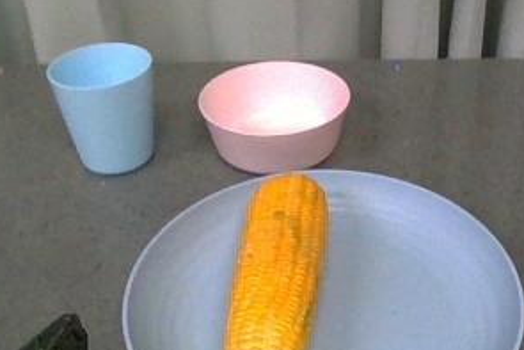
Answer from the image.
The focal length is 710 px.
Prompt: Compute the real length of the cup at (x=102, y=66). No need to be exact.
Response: At full length, the cup at (x=102, y=66) measures close to 11 centimeters.

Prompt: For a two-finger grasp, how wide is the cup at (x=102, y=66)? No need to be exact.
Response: Side to side, the width of the cup at (x=102, y=66) is about 6 centimeters.

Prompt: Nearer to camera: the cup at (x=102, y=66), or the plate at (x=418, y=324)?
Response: Between the cup at (x=102, y=66) and the plate at (x=418, y=324), the one closer to the camera is the plate.

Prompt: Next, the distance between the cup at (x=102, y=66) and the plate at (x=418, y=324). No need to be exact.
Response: distance from the cup at (x=102, y=66) to the plate at (x=418, y=324) is roughly 33 centimeters

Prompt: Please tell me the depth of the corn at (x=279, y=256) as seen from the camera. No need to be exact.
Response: The corn at (x=279, y=256) lies at roughly 39 centimeters from the camera.

